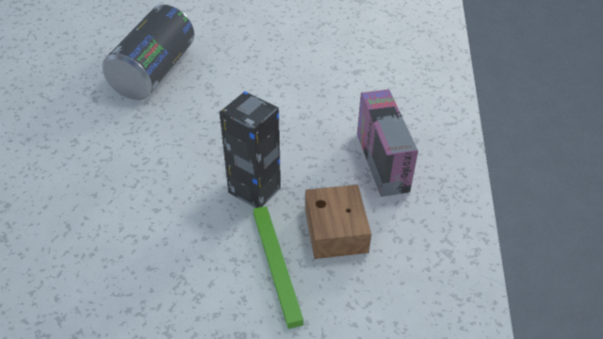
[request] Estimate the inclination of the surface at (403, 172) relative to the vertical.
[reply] 0 degrees
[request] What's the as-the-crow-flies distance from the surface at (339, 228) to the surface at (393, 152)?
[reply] 95 millimetres
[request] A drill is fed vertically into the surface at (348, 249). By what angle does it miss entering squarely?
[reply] 90 degrees
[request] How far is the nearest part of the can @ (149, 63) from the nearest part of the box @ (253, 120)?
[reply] 165 millimetres
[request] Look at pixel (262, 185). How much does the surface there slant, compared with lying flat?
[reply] 90 degrees
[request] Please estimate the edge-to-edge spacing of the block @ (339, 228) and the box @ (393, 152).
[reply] 28 millimetres
